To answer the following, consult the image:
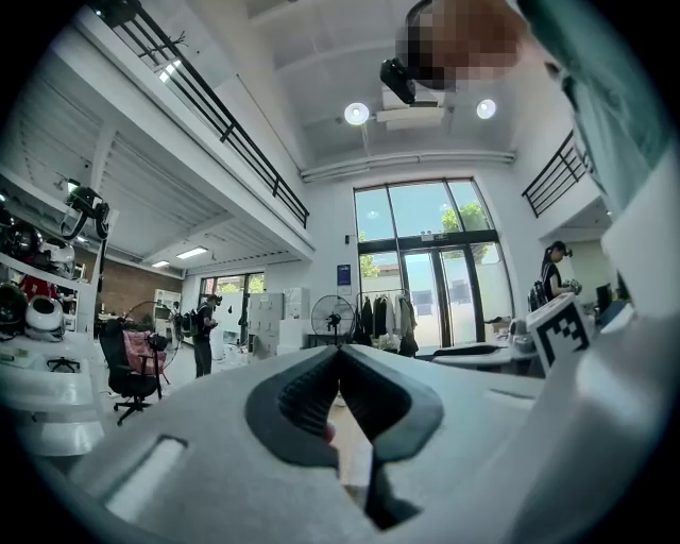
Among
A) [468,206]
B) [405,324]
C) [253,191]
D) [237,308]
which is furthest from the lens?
[237,308]

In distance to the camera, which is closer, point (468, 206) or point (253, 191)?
point (253, 191)

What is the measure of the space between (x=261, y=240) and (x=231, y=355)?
113.60 inches

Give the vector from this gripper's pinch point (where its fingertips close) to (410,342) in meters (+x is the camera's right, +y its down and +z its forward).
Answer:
(1.299, 1.296, 2.544)

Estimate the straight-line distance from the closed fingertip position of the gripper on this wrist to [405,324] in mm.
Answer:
2895

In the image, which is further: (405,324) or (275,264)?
(275,264)

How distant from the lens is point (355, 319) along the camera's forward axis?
3.121 meters

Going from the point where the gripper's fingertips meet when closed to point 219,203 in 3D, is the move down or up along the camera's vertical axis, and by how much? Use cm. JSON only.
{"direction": "up", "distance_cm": 85.2}

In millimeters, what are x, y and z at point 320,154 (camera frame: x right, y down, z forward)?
(-593, -3551, 4297)

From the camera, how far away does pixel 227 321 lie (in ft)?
14.190

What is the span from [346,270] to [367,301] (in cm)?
82.7

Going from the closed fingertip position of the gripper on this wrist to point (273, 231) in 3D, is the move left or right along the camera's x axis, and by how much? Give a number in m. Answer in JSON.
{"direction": "left", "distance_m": 1.043}

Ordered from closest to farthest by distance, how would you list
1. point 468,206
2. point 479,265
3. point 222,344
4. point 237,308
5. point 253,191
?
point 253,191 → point 479,265 → point 468,206 → point 222,344 → point 237,308

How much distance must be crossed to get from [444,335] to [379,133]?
17.388ft

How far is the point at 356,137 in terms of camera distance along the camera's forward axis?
3.751m

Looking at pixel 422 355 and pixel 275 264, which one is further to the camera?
pixel 275 264

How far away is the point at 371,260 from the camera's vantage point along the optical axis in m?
3.659

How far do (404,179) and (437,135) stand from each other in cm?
187.7

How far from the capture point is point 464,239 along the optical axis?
315.9 cm

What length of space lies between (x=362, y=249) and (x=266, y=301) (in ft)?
8.219

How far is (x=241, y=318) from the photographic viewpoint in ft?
13.753

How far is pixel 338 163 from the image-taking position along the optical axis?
3684 mm

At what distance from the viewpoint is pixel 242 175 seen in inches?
62.85

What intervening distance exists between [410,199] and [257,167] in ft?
11.813

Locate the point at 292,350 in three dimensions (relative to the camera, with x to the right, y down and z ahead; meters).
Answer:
(-0.897, 1.547, 2.810)

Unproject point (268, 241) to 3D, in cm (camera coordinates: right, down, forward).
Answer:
(-156.0, -61.0, 330.4)

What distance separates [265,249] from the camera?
3.695m
